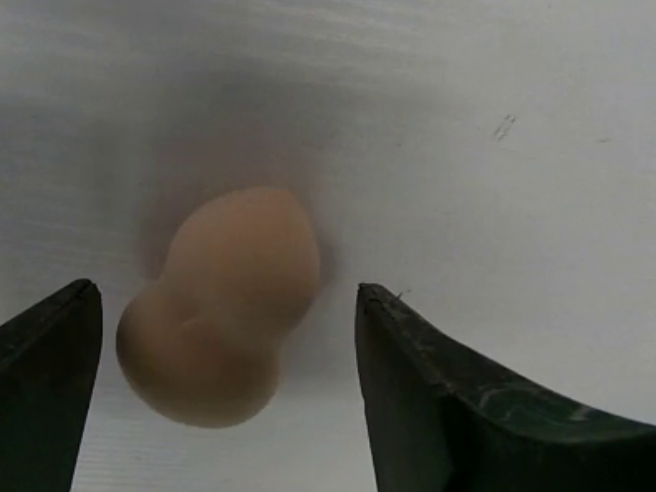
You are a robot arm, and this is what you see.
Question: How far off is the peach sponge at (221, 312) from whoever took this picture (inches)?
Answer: About 5.3 inches.

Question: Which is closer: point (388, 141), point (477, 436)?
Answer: Point (477, 436).

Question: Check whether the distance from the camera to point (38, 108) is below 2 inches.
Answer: No.

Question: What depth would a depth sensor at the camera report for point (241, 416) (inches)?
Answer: About 5.8 inches.

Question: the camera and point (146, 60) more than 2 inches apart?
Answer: Yes.

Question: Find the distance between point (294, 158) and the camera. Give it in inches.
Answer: About 5.9 inches.

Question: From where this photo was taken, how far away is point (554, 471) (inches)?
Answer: About 2.1 inches.

